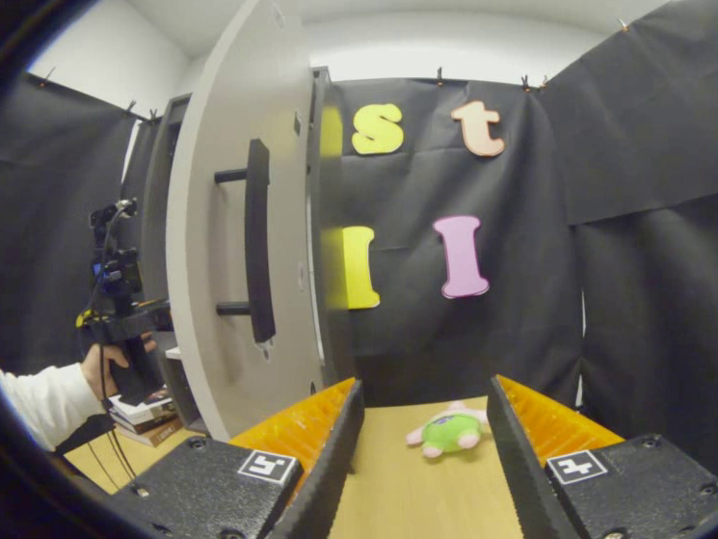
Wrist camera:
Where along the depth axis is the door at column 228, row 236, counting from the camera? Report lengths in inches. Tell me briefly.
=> 8.6 inches or so.
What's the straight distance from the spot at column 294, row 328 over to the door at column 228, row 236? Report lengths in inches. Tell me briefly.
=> 8.1 inches
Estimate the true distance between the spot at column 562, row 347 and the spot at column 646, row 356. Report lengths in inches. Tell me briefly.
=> ~13.8 inches
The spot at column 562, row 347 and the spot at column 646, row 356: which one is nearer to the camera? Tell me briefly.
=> The spot at column 646, row 356, by the look of it.
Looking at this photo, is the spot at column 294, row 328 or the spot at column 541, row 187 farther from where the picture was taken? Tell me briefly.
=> The farther one is the spot at column 541, row 187.
